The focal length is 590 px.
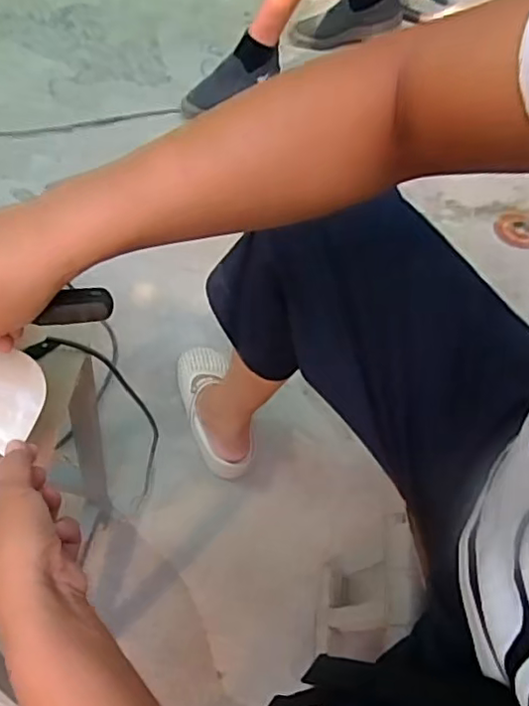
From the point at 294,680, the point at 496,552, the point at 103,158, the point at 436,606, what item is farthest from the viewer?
the point at 103,158

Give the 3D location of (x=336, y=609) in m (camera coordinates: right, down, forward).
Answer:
(0.096, 0.352, 0.794)

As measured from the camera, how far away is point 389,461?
560 millimetres

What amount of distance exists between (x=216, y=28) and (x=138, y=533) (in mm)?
1434

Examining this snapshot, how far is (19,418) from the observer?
374 mm

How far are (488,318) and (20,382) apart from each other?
407 millimetres

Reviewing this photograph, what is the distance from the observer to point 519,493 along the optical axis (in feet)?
1.052

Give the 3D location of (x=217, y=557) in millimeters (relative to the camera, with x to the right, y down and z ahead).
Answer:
(-73, 317, 876)

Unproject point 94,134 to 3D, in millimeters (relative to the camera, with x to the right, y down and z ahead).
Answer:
(-402, -488, 1414)

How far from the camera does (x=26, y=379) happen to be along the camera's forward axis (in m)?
0.383

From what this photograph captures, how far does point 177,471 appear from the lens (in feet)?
3.049

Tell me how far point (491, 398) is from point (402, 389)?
0.073 meters

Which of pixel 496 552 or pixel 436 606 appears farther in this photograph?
pixel 436 606

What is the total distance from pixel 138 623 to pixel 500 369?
1.824ft

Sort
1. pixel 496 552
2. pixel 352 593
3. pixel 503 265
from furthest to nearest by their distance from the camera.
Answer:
1. pixel 503 265
2. pixel 352 593
3. pixel 496 552

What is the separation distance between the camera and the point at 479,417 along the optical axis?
0.560 m

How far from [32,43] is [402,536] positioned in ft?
5.134

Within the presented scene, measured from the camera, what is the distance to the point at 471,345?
0.577 meters

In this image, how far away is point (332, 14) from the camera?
168.4 cm

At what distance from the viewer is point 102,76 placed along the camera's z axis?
1551 mm

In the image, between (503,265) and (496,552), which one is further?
(503,265)

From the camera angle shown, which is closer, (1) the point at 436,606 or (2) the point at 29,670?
(2) the point at 29,670

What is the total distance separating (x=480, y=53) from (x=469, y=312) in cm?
29.5
